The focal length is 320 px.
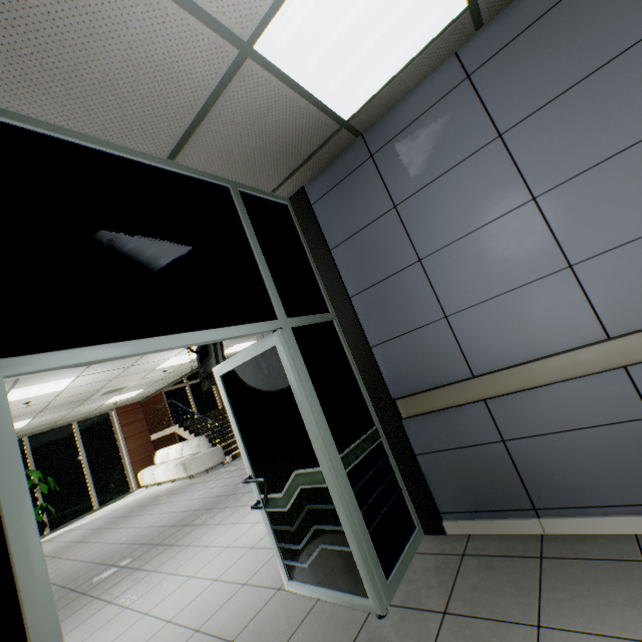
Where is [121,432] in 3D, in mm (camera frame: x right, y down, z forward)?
(-7899, 4437, 12734)

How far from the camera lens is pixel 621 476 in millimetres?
1957

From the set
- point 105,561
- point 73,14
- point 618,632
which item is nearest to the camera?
point 73,14

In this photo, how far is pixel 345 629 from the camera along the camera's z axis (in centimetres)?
207

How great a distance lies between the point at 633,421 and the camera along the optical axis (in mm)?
1900

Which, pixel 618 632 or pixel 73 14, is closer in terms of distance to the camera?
pixel 73 14

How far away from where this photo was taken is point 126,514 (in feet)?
28.0

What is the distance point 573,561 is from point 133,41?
362 cm

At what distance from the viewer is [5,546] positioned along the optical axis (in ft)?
3.43

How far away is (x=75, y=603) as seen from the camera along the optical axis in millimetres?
4125

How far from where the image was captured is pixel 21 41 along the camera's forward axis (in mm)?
1330

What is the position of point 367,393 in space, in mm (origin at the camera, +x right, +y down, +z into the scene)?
(421, 657, 2898)

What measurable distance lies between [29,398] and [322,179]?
7713 millimetres

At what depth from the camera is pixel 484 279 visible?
228cm

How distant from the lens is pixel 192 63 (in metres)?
1.66

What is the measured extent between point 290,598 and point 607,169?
3713 millimetres

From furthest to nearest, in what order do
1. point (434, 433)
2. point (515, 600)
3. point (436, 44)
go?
point (434, 433) → point (436, 44) → point (515, 600)

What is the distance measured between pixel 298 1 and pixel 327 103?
0.69 meters

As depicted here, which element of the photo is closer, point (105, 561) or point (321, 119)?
point (321, 119)

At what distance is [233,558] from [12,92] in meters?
4.36

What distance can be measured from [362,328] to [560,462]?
1.67 metres

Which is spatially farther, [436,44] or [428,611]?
[436,44]

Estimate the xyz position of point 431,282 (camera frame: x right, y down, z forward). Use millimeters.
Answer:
(862, -300, 2496)
